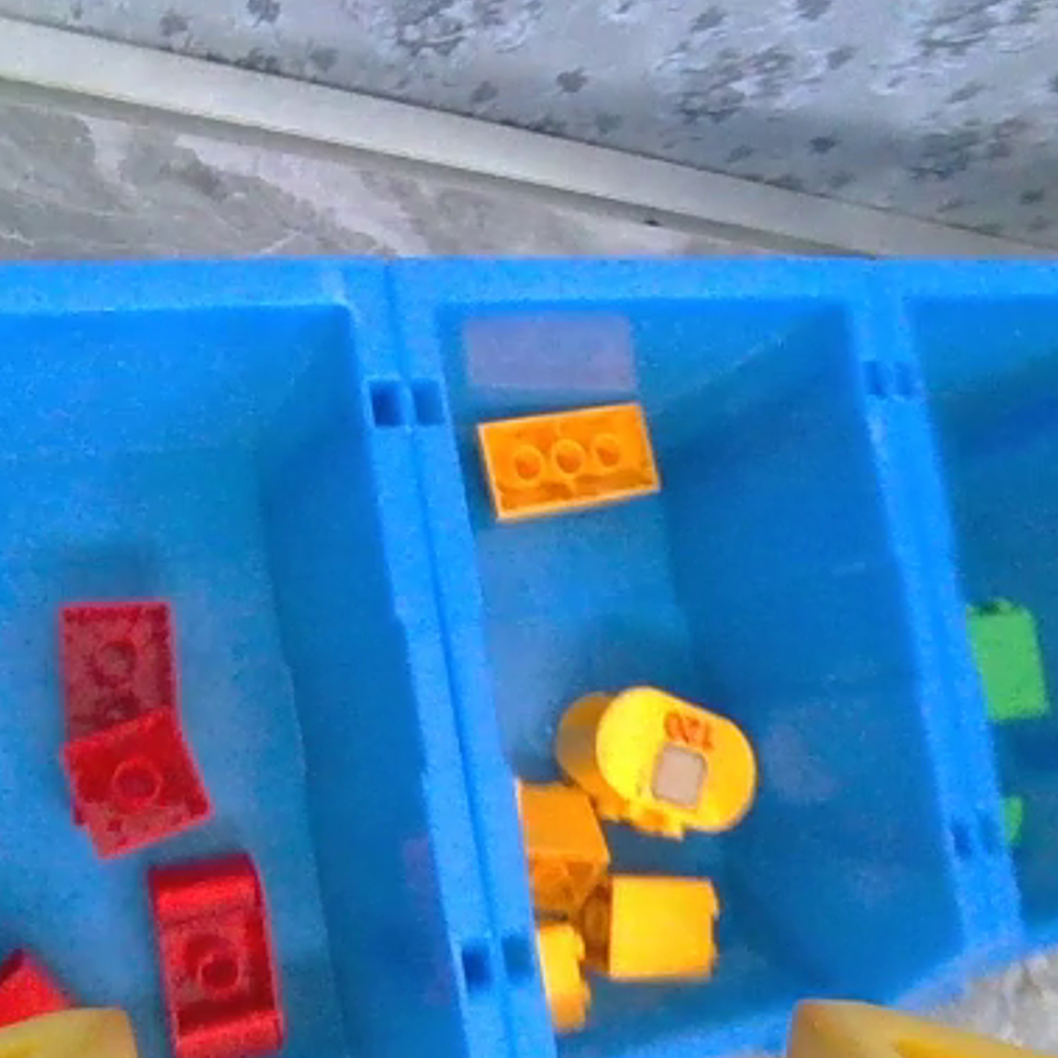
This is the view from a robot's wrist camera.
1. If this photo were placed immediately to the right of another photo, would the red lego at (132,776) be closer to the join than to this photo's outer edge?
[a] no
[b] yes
b
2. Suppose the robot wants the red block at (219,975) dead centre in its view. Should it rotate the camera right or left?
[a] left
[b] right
a
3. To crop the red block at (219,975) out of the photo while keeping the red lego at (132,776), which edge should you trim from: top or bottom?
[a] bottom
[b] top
a
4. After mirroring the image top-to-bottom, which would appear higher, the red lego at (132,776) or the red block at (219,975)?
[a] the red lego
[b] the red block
b
